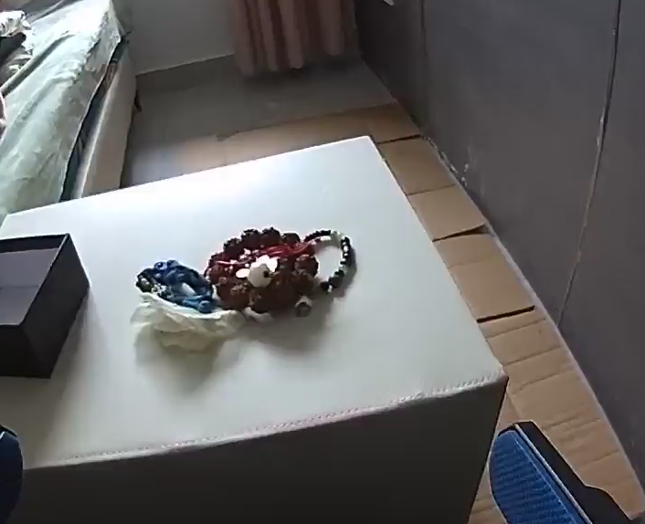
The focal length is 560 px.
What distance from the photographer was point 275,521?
0.417m

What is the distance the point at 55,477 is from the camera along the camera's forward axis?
33.6cm

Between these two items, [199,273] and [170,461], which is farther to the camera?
[199,273]

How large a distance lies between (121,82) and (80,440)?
4.703ft

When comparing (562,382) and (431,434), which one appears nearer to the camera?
(431,434)

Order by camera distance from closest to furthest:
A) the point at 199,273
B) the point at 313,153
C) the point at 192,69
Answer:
the point at 199,273
the point at 313,153
the point at 192,69

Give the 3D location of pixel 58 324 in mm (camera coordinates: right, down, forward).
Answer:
(-213, 51, 419)

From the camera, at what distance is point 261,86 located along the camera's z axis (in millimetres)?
1927

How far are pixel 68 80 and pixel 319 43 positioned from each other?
1109mm

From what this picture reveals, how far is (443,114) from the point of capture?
4.410ft

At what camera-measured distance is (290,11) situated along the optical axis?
1.765 meters

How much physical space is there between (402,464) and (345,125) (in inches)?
53.15

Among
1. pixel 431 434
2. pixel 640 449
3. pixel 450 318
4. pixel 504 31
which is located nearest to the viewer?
pixel 431 434

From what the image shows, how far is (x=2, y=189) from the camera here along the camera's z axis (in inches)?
25.98

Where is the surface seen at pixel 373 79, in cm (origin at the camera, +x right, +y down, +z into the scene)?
(18.6, -62.9, 188.2)

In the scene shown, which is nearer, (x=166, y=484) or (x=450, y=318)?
(x=166, y=484)

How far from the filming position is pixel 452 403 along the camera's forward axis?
1.169 ft

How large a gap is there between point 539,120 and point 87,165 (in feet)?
2.821

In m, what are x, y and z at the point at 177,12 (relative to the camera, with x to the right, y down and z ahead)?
(-0.497, -0.899, 1.828)

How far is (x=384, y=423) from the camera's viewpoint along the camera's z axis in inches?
14.02

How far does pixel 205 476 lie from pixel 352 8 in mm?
1896

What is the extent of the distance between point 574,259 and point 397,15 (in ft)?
3.071

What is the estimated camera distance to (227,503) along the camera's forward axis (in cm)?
38.7
